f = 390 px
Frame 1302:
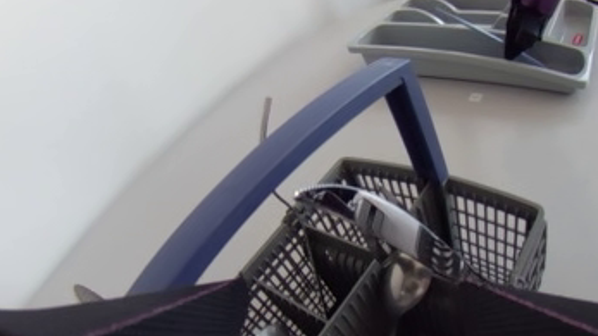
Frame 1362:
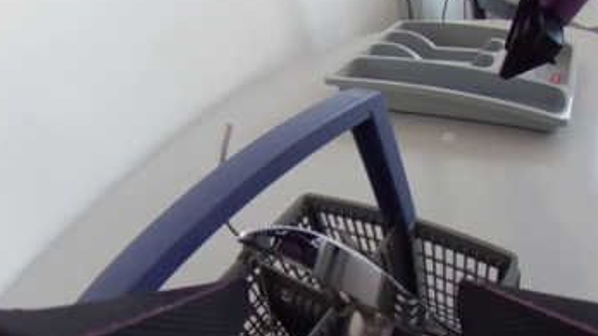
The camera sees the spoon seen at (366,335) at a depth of 179 mm.
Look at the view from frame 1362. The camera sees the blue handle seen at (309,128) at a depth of 143 mm.
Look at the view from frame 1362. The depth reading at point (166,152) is 691 mm.
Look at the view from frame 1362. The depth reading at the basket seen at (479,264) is 203 mm.
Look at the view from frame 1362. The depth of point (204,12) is 737 mm.
